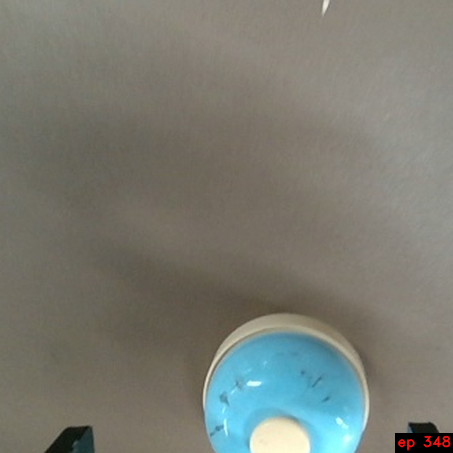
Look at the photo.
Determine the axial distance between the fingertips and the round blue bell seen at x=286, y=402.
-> 0.9 centimetres
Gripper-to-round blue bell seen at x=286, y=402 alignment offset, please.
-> right: 1.1 centimetres and up: 0.6 centimetres
